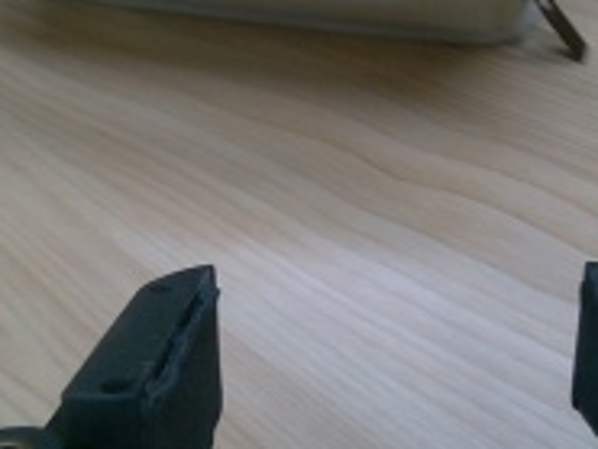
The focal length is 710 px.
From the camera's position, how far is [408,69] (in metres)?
0.244

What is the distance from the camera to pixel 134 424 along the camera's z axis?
0.069 m

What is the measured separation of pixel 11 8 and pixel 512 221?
21.6cm

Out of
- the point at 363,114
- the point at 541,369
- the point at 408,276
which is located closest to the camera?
the point at 541,369

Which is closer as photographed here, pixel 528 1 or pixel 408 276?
pixel 408 276

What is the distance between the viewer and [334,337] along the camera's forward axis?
17.8cm

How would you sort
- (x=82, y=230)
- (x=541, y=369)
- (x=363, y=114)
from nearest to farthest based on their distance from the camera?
(x=541, y=369), (x=82, y=230), (x=363, y=114)

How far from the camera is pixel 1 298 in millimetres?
196

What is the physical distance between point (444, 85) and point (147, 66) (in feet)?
0.347

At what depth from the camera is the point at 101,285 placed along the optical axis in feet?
0.643

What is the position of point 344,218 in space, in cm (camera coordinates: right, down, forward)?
(1.3, -0.2, 20.3)

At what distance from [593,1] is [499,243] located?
0.406 ft

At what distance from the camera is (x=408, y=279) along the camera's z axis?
18.7 centimetres

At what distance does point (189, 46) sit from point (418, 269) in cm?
12.9

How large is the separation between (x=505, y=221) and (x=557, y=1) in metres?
0.112

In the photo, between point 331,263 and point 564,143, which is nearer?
point 331,263

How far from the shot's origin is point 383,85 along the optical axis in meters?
0.239

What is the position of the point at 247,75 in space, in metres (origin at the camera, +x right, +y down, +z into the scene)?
(-0.017, -0.051, 0.249)

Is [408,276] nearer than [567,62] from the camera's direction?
Yes

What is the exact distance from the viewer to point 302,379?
0.171 metres

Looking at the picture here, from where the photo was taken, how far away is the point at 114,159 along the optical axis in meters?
0.228

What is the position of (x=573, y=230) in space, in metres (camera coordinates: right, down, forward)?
(0.077, 0.002, 0.192)

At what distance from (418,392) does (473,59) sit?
5.09 inches
